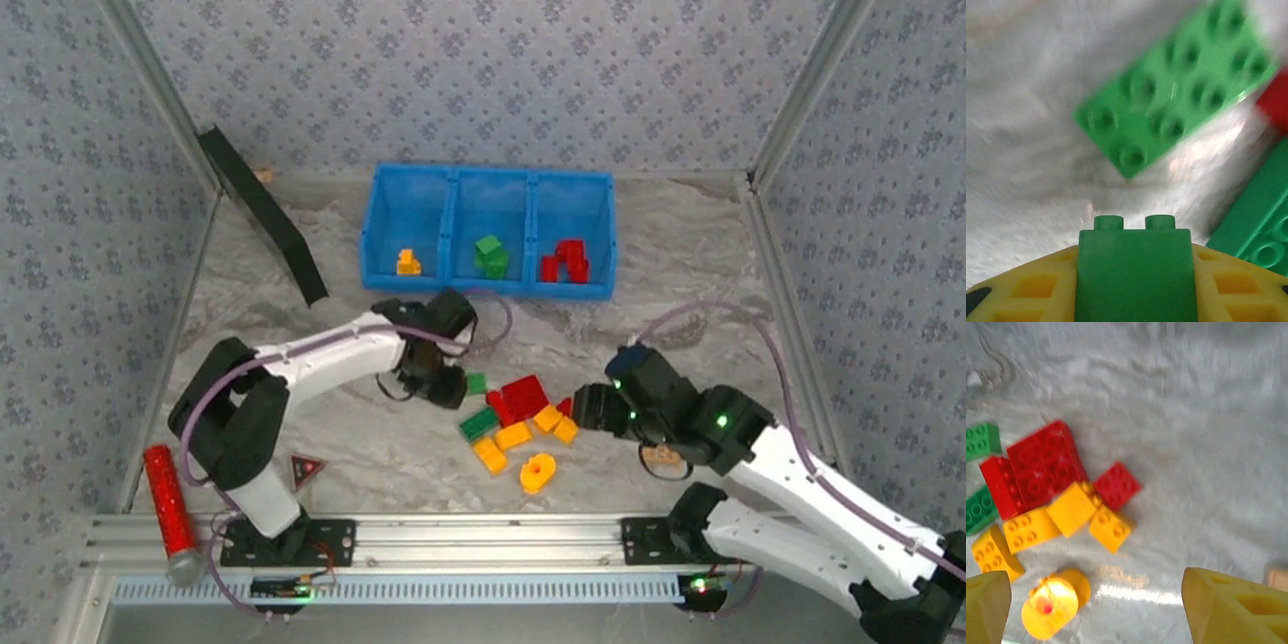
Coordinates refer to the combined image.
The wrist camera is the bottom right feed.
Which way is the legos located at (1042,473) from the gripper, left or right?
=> Left
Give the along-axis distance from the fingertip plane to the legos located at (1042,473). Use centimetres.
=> Approx. 16.0 centimetres
